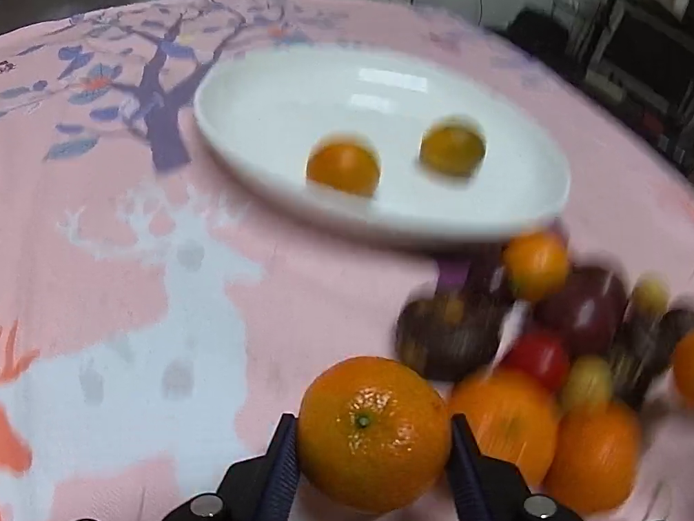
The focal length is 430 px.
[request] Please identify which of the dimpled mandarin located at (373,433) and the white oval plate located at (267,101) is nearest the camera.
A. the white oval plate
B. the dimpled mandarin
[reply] B
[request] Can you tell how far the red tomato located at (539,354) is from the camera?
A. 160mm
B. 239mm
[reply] A
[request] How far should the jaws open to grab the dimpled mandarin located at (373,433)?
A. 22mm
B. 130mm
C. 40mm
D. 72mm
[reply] C
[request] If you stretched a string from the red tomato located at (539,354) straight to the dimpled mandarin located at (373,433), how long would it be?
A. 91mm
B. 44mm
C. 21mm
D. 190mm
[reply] A
